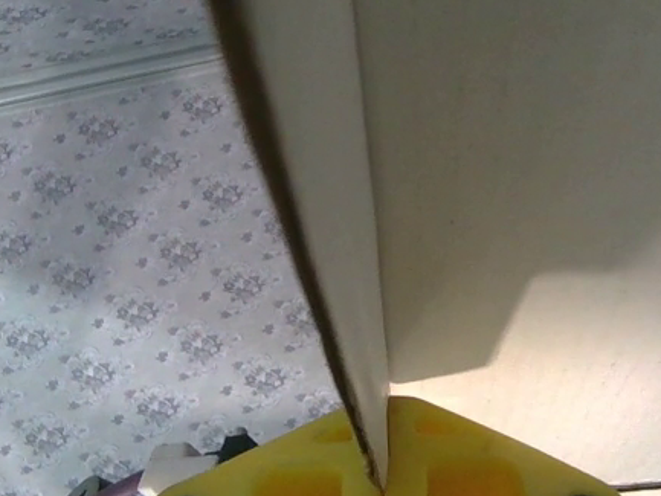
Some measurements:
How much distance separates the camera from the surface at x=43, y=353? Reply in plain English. In camera coordinates, the surface at x=43, y=353 has a depth of 742 mm.
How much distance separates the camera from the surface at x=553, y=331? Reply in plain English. In camera coordinates, the surface at x=553, y=331 has a depth of 109 mm.
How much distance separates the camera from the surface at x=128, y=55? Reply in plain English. In camera coordinates, the surface at x=128, y=55 has a depth of 734 mm.
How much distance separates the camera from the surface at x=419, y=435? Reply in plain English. In camera coordinates, the surface at x=419, y=435 has a depth of 81 mm.
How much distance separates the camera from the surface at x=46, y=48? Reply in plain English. In camera coordinates, the surface at x=46, y=48 has a depth of 682 mm.
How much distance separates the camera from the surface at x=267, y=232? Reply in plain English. In camera coordinates, the surface at x=267, y=232 has a depth of 753 mm.
